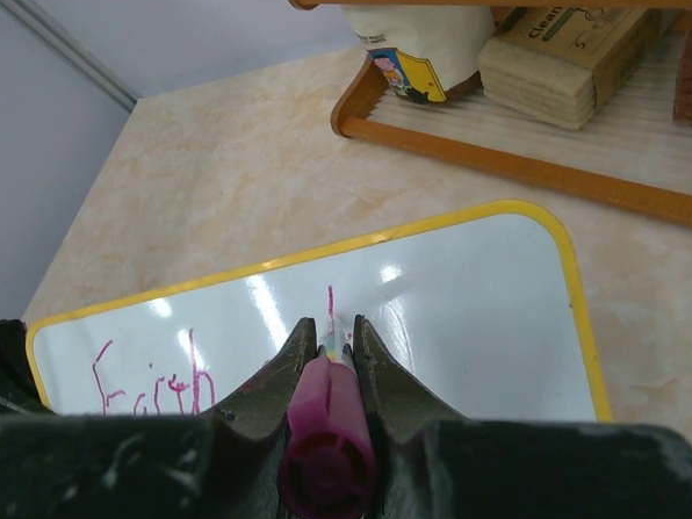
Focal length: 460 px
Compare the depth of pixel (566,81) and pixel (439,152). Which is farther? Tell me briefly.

Pixel (439,152) is further away.

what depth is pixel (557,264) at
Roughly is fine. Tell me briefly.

Around 18 cm.

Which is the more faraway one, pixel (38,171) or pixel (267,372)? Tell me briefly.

Pixel (38,171), I'd say.

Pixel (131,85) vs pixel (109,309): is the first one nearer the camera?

No

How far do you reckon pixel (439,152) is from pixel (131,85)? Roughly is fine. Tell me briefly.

About 68 cm.

